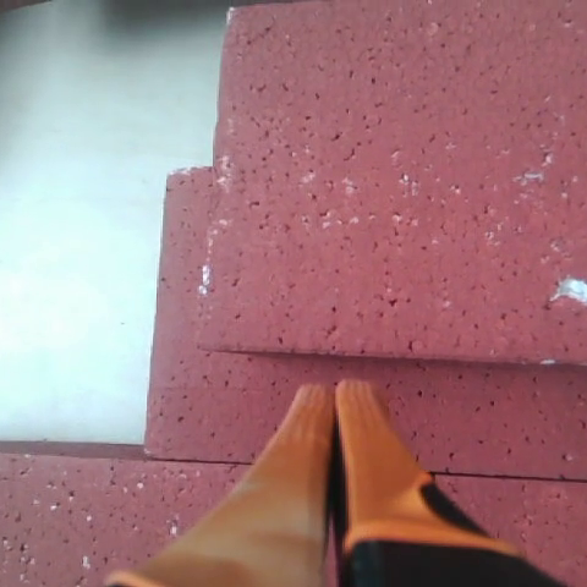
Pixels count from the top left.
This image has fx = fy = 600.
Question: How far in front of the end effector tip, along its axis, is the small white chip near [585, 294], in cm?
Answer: About 5.7 cm.

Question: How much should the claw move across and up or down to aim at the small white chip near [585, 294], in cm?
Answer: Jog 7.1 cm right and 0.5 cm up.

